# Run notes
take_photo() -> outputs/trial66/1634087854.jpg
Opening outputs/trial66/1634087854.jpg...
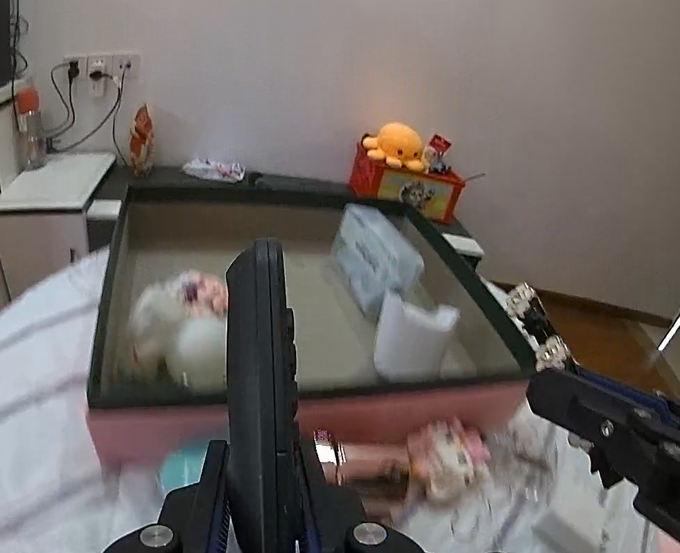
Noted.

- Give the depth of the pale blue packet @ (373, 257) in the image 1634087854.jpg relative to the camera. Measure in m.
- Around 0.343 m
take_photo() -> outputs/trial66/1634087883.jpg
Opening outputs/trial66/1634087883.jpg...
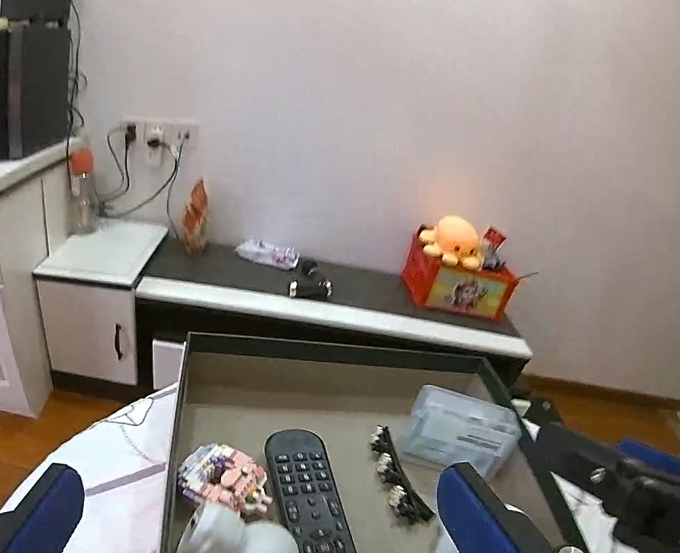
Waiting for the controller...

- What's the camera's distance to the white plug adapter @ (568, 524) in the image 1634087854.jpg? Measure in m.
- Around 0.210 m
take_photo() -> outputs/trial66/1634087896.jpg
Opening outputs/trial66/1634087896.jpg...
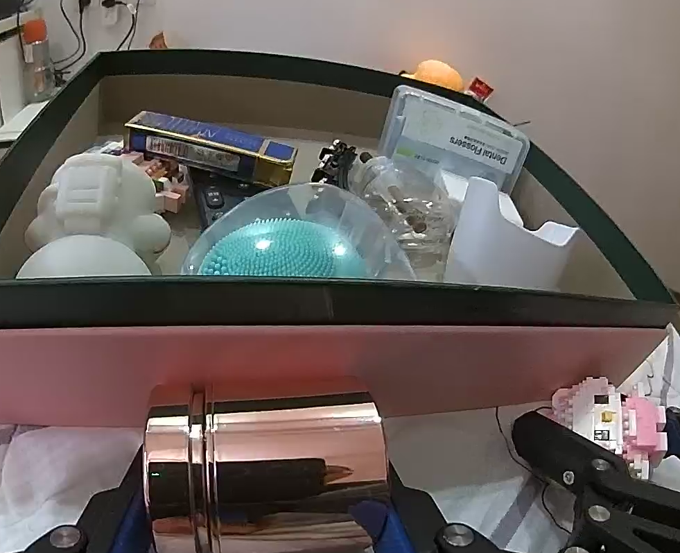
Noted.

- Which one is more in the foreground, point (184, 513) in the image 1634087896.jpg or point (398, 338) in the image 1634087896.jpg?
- Point (184, 513) in the image 1634087896.jpg
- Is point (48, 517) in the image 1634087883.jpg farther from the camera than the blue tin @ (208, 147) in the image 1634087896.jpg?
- No
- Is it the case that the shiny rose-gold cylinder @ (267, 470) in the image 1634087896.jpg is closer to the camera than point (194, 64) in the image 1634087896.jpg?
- Yes
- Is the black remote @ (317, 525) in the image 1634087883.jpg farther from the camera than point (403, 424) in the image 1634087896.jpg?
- Yes
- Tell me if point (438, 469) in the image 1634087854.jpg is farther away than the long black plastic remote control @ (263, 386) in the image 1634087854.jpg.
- Yes
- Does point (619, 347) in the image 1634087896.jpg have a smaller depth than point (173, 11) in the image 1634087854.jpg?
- Yes
